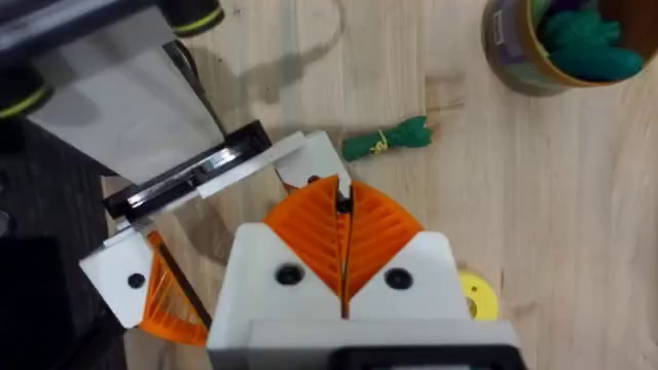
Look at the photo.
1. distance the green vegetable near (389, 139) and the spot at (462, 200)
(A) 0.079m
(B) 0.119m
(B)
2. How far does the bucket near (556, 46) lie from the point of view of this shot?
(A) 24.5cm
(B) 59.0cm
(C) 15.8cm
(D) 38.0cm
(D)
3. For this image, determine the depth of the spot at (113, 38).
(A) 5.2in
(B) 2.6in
(A)
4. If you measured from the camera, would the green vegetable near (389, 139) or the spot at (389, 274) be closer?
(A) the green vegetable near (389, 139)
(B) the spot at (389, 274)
(B)
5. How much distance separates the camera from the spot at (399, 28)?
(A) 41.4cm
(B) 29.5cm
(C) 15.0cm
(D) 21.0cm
(A)
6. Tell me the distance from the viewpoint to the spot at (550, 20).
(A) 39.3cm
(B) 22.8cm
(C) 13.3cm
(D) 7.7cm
(A)
